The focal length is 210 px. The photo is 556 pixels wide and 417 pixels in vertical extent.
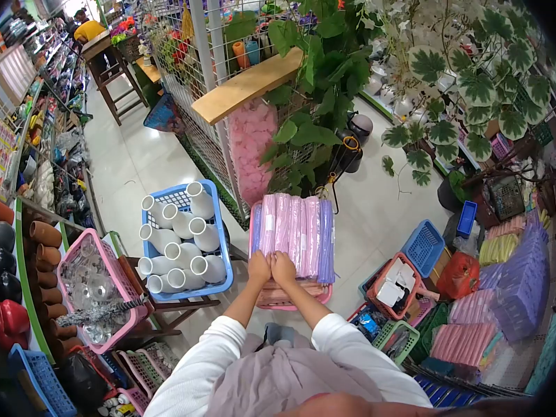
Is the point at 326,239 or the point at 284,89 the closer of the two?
the point at 284,89

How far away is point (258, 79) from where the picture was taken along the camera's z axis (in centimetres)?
44.5

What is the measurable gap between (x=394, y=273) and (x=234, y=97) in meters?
1.37

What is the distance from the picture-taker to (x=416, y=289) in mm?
1197

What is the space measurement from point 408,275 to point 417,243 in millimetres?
334

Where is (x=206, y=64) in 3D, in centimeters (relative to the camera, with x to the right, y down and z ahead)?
(-15.8, -32.8, 38.2)

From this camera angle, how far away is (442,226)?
5.337ft

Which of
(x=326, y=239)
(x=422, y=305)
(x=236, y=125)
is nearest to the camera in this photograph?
(x=236, y=125)

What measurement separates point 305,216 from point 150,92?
71.84 inches

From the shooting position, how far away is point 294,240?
0.75 m

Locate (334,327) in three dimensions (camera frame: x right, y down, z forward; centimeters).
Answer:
(12.2, 25.0, 38.7)

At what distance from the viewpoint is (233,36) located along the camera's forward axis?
368 millimetres

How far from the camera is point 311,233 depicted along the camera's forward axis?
772 millimetres

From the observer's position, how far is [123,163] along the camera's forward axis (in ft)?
5.48

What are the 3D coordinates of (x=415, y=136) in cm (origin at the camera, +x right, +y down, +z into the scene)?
(41.1, -21.0, 51.0)

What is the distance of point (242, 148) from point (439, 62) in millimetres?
582

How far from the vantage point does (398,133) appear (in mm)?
391

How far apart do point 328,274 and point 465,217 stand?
1610 mm

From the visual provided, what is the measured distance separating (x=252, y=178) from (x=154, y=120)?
869 mm

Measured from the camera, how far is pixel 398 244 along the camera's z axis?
5.194 feet

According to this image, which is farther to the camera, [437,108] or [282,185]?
[282,185]

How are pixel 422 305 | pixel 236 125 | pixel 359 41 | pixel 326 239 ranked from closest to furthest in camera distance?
pixel 359 41 → pixel 236 125 → pixel 326 239 → pixel 422 305

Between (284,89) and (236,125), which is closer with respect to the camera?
(284,89)
